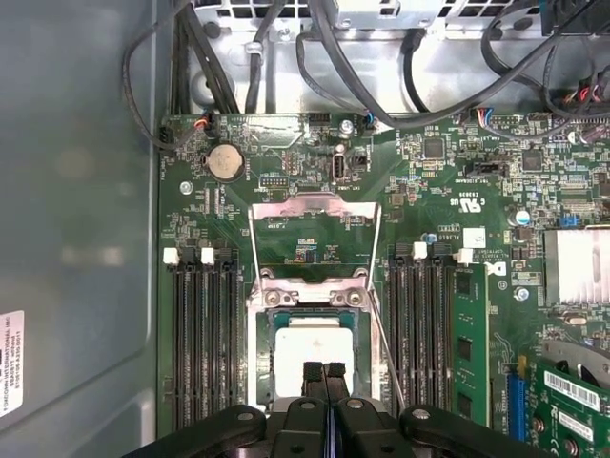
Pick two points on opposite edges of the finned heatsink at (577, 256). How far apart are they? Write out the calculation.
Actual size ≈ 4.2 cm
Edges: (577, 229), (577, 303)
Size in pixels = 303 - 229 = 74 px
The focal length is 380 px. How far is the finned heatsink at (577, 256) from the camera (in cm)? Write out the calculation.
Depth = focal length * actual size / size in pixels = 380 * 4.2 / 74 = 21.6 cm
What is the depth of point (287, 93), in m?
0.24
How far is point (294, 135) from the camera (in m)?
0.22
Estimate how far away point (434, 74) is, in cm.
23.8
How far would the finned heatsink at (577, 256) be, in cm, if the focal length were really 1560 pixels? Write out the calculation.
Depth = focal length * actual size / size in pixels = 1560 * 4.2 / 74 = 88.5 cm
